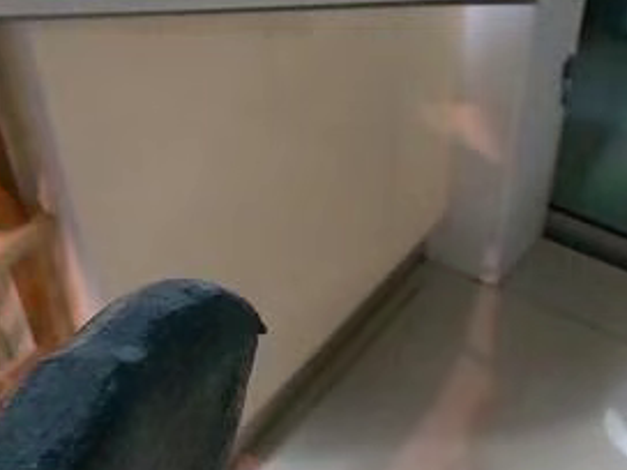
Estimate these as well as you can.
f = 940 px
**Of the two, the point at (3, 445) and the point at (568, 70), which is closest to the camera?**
Going with the point at (3, 445).

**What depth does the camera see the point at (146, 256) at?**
Maybe 76.4 cm.

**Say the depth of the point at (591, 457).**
Roughly 101.5 cm.

